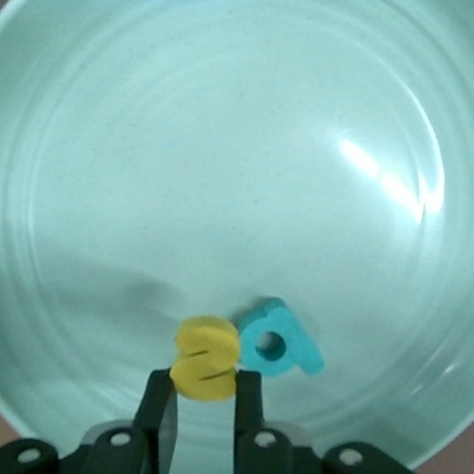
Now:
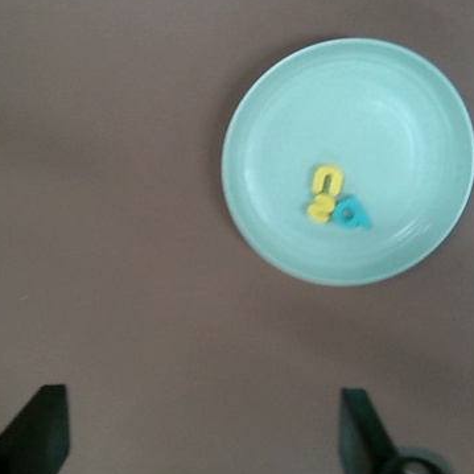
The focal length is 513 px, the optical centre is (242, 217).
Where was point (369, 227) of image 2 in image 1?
[319, 369]
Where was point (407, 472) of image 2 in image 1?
on the gripper
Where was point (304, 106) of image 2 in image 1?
[165, 79]
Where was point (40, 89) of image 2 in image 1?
out of view
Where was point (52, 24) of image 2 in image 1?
out of view
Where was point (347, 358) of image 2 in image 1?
out of view
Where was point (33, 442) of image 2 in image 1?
on the gripper
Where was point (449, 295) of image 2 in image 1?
out of view
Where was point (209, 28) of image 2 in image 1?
out of view
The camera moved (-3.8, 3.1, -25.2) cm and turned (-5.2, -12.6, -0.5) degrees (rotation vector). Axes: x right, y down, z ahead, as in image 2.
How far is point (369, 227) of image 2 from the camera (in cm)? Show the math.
In image 1: (319, 369)
Lens distortion: small
Corrected for the turn = (319, 369) rotated by (5.2, 12.6, 0.5) degrees = (436, 328)
Parallax in y = 328 - 227 = 101 px
Pixels from centre = 328 - 217 = 111 px
Depth = (focal length * move down - pixels from centre * move ahead) / parallax = (513 * 3.1 - 111 * (-25.2)) / 101 = (1590.3 - (-2797.2)) / 101 = 4387.5 / 101 = 43.4 cm
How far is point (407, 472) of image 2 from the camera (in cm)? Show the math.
In image 1: it moves with the camera, so can't triangulate
Estimated depth ≈ 10.5 cm
